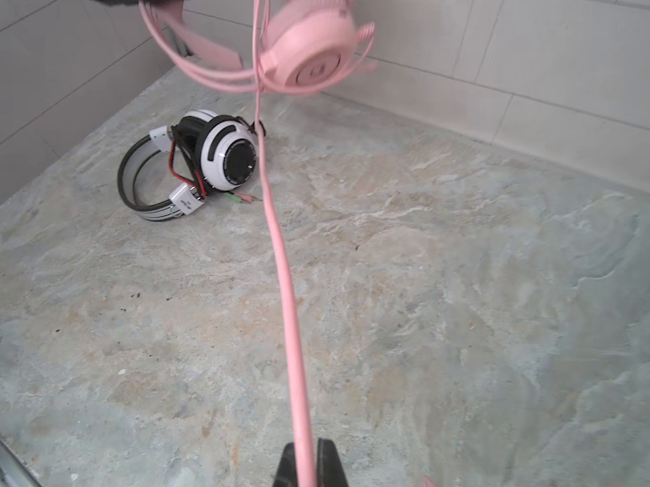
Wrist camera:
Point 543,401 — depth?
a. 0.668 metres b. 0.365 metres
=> b.
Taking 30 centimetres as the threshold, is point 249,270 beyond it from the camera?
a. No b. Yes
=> b.
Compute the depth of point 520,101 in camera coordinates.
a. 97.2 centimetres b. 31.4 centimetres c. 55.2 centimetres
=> c.
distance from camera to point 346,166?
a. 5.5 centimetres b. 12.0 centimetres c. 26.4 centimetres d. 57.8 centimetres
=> d.
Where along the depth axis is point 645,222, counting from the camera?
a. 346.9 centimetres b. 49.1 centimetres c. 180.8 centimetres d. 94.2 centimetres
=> b.
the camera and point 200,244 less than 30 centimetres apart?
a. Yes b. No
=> b.
